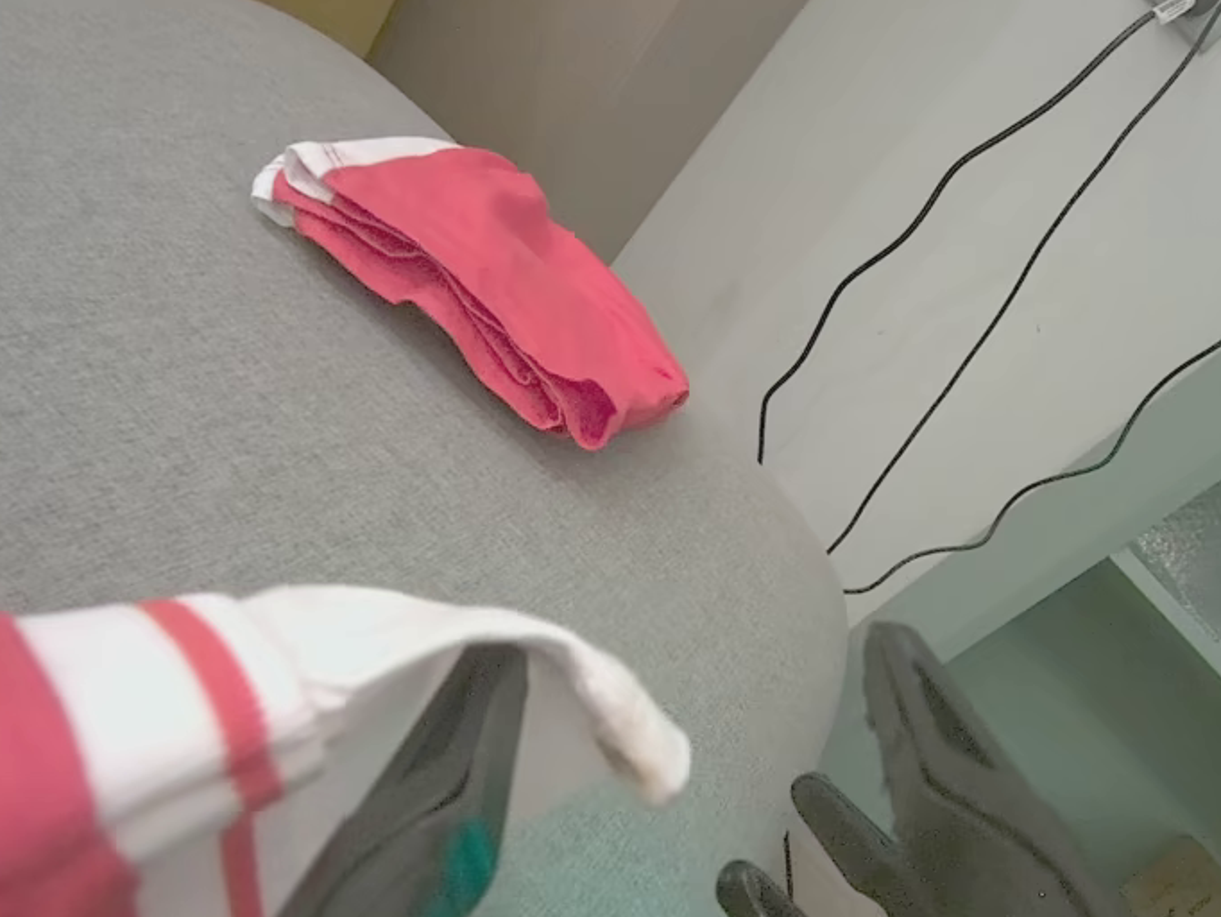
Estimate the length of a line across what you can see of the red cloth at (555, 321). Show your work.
Physical size ≈ 15.3 cm
Opposite edges: (367, 165), (667, 414)
Apparent size = √((667 − 367)² + (414 − 165)²) = 390 px
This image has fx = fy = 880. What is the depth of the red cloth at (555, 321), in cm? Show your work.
Distance = focal length × physical size ÷ apparent size = 880 × 15.3 ÷ 390 = 34.5 cm
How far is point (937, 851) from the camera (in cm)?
8.0
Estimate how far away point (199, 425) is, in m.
0.251
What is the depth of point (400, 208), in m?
0.325
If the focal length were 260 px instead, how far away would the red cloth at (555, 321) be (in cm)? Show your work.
Distance = focal length × physical size ÷ apparent size = 260 × 15.3 ÷ 390 = 10.2 cm
